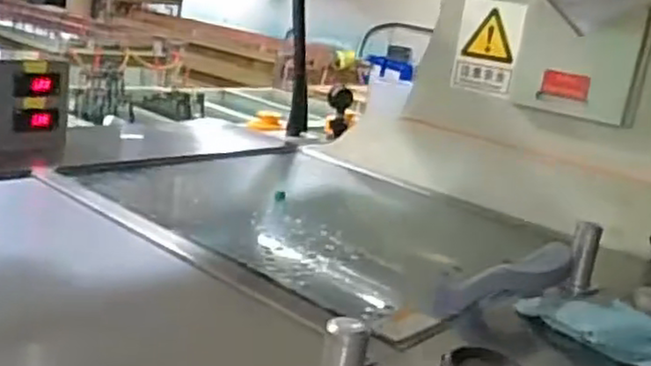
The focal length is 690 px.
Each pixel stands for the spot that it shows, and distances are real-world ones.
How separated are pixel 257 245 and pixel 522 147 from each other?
2.222ft

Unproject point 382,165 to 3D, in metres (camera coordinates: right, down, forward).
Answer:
(0.146, -0.044, 1.774)

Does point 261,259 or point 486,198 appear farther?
point 486,198

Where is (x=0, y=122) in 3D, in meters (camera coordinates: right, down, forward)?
(-0.649, -0.120, 1.380)

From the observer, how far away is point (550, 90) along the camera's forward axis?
4.622 feet

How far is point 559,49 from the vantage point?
54.50 inches

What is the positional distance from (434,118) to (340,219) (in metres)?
0.461

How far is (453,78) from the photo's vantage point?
5.214ft

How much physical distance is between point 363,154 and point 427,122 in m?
0.252

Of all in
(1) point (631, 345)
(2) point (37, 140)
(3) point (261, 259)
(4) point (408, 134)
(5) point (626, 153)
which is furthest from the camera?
(4) point (408, 134)

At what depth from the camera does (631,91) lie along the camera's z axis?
131.2cm

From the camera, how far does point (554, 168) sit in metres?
1.434

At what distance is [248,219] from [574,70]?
709mm

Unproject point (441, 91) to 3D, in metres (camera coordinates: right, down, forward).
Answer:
(0.271, -0.215, 1.617)

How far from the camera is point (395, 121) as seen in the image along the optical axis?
1740 mm

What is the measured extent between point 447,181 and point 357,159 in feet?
0.993

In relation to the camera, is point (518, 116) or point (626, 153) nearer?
point (626, 153)

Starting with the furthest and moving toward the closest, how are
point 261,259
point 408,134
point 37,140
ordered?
point 408,134 → point 37,140 → point 261,259

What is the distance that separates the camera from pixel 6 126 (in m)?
1.395

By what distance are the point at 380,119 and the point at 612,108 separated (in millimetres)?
654

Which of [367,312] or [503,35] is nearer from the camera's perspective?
[367,312]

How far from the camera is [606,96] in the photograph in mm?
1332

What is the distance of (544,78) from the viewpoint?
1419mm
